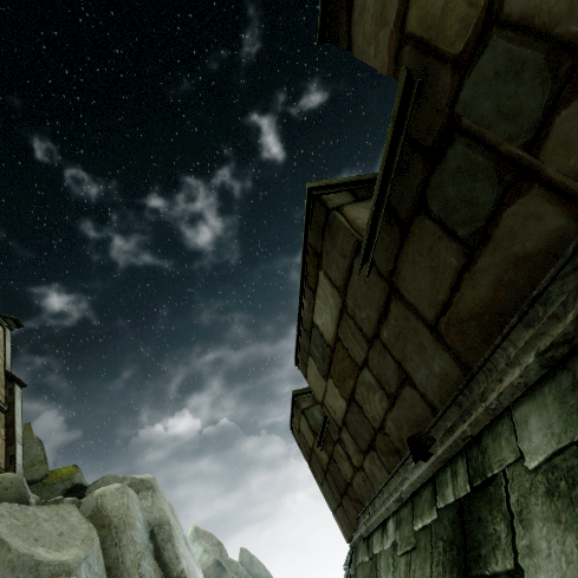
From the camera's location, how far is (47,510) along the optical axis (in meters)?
12.4

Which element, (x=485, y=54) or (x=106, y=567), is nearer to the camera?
(x=485, y=54)

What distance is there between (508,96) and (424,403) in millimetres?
1746

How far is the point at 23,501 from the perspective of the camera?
12310 millimetres

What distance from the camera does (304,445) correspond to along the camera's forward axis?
19.4 feet

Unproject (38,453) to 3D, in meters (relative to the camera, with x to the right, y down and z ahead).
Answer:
(-15.13, 9.98, 21.31)

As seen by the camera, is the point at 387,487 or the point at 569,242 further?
the point at 387,487

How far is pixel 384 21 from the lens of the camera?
1.84m

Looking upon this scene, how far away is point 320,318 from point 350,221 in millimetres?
1129

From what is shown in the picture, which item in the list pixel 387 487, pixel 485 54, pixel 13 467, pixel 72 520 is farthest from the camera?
pixel 13 467

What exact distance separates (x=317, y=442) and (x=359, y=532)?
4.16 feet

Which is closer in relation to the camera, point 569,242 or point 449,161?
point 569,242

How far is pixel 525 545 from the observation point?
121 centimetres

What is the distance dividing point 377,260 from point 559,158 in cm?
122

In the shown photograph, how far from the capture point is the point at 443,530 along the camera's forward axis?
1.88 m

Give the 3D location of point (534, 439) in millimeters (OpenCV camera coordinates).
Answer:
(811, 504, 1268)

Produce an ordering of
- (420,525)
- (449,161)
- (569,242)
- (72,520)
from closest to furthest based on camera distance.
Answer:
(569,242) → (449,161) → (420,525) → (72,520)

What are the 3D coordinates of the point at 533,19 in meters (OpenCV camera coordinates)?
(0.75, -0.83, 1.28)

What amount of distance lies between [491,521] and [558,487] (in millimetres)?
458

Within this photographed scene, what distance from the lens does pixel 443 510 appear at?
190 cm

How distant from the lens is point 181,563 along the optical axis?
51.8 feet

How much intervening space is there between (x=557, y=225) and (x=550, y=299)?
27cm

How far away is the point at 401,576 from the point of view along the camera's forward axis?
7.86 feet
